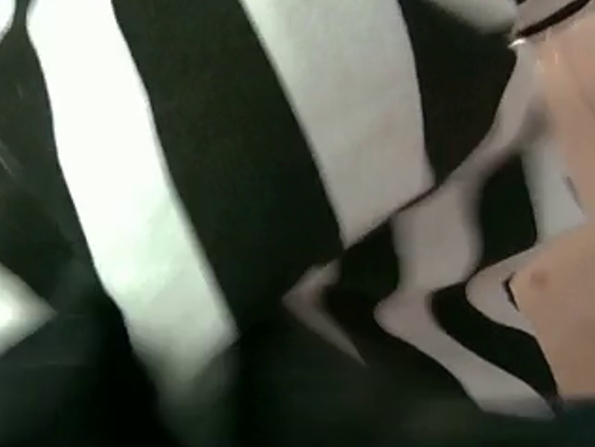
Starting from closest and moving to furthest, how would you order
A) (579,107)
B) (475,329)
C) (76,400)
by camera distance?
(76,400) → (475,329) → (579,107)

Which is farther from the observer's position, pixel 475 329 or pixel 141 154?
pixel 475 329

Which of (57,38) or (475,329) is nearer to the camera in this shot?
(57,38)

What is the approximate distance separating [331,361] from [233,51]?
4.0 centimetres

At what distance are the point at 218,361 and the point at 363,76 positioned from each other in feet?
0.132

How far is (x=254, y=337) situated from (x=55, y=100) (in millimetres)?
40

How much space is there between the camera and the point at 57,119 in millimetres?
92

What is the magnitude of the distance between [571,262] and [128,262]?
1.266ft

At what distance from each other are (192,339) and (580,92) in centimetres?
43.0

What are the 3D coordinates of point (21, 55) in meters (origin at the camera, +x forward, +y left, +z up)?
(0.096, 0.038, 0.023)

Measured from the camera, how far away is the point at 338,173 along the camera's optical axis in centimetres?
9.3

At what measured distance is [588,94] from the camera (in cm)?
46.4

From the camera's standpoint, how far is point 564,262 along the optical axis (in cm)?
43.5

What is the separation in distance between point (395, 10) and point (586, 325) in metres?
0.356

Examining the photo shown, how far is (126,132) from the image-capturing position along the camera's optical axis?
0.088 m

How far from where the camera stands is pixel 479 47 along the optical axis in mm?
108

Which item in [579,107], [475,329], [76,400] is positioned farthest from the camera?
[579,107]

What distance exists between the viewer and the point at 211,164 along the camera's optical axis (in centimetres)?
8.7

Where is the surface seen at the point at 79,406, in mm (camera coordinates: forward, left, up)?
(80, 24, -20)

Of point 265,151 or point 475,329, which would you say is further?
point 475,329

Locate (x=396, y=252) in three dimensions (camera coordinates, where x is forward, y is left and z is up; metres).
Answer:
(0.130, -0.016, -0.005)

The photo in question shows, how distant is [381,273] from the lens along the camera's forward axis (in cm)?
12.9

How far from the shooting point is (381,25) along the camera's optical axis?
0.320 ft
